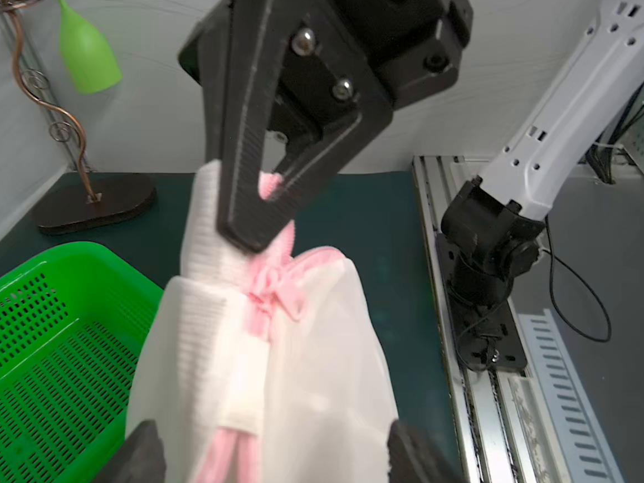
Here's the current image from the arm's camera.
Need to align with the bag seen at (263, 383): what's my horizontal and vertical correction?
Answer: left: 4 millimeters, up: 5 millimeters
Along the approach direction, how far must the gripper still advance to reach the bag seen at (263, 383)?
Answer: 13 millimeters
